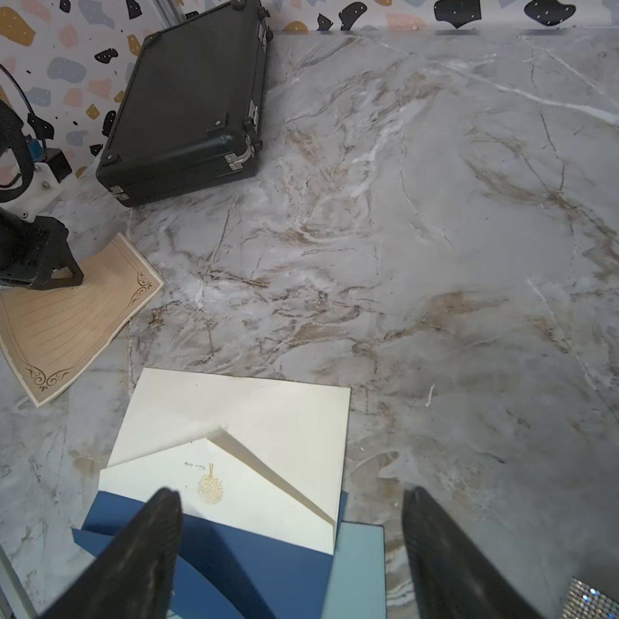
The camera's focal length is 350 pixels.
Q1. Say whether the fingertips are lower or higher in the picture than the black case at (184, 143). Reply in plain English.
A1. In the picture, the fingertips appear lower than the black case at (184, 143).

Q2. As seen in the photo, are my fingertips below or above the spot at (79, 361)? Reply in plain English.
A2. In the photo, the fingertips are below the spot at (79, 361).

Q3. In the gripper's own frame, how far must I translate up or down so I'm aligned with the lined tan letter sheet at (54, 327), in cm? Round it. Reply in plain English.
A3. The up/down move of the end effector in its own frame that lines it up with the lined tan letter sheet at (54, 327) is 11 centimeters down.

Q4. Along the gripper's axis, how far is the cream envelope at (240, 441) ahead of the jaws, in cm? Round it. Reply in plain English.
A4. Depth-wise, along the approach, the cream envelope at (240, 441) lies in front of the fingers by 16 centimeters.

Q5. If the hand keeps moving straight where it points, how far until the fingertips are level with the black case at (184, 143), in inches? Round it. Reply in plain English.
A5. Looking down the gripper's axis, the fingertips are behind the black case at (184, 143) by 15 inches.

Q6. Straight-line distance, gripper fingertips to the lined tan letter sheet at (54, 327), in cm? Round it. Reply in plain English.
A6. The straight-line distance between the gripper tips and the lined tan letter sheet at (54, 327) is 42 centimeters.

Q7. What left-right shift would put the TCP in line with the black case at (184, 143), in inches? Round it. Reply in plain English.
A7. The side offset from the fingertips to the black case at (184, 143) works out to 5 inches left.

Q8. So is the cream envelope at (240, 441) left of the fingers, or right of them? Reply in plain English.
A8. With the gripper as reference, the cream envelope at (240, 441) sits to the left.

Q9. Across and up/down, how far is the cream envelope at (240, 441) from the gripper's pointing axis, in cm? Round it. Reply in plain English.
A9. In the gripper frame, pointing the fingers straight at the cream envelope at (240, 441) calls for a shift of 5 centimeters left and 14 centimeters down.

